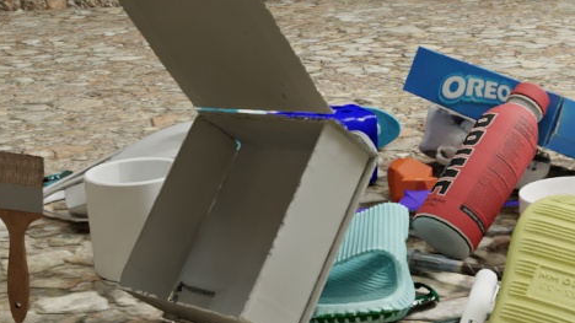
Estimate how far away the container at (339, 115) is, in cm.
124.4
